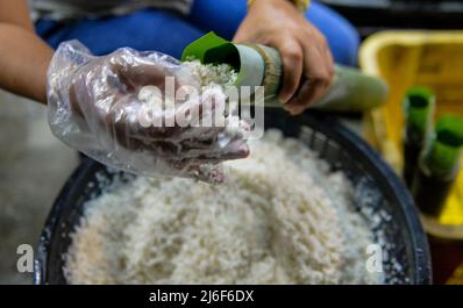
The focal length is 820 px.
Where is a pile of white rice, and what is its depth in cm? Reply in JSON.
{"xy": [228, 226], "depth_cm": 97.1}
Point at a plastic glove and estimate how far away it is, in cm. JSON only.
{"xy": [120, 108], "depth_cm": 74.9}
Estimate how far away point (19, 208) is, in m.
1.28
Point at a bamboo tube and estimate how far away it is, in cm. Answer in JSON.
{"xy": [272, 74], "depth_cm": 83.9}
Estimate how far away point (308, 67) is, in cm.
91.3
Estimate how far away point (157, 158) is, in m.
0.78
